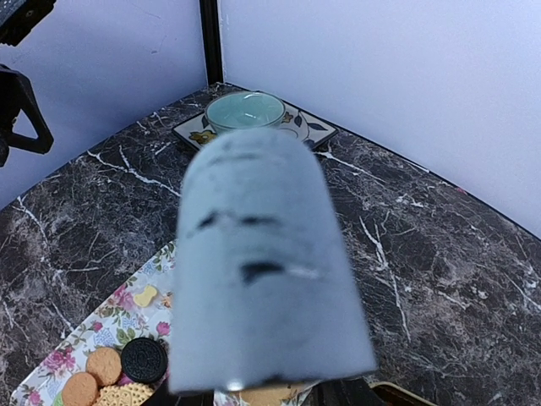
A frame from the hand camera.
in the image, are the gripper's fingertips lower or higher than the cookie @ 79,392 Higher
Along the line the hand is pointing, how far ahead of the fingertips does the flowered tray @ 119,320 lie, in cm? 12.1 centimeters
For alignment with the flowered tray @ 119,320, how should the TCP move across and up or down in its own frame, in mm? 151 millimeters left / 137 millimeters down
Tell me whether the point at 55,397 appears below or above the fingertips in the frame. Below
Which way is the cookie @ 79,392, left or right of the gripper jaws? Left
